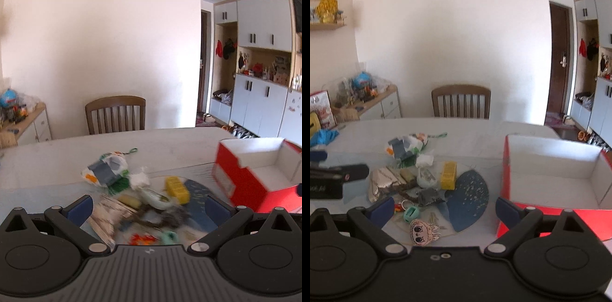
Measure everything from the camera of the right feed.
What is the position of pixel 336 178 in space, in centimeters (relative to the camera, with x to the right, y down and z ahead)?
(-10.5, 2.3, 11.8)

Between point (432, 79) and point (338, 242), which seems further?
point (432, 79)

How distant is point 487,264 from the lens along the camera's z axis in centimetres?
4.8

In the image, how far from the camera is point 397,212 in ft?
1.119

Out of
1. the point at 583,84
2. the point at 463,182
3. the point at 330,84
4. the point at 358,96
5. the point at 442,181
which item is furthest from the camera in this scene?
the point at 583,84

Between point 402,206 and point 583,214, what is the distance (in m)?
0.346

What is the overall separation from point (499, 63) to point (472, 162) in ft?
3.430

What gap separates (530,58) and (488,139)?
991 mm

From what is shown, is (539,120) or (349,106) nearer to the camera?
(349,106)

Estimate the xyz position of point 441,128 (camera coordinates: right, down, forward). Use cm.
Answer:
(-7.6, -8.9, 68.1)

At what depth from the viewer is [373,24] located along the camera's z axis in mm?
1022

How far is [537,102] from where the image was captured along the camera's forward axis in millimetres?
1344

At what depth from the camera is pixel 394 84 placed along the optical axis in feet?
4.362

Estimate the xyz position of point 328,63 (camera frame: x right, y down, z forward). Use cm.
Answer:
(-92.6, -64.7, 84.2)

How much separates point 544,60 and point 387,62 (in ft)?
4.223

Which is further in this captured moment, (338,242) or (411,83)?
(411,83)

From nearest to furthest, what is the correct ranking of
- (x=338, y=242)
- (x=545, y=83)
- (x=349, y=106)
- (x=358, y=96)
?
(x=338, y=242), (x=349, y=106), (x=358, y=96), (x=545, y=83)

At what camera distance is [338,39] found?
87.5cm

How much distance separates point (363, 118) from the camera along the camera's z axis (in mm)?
889

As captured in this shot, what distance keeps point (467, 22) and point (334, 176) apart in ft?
4.457

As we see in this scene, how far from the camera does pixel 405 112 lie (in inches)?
57.88

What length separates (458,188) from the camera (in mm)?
406

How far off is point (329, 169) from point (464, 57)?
131.1 centimetres
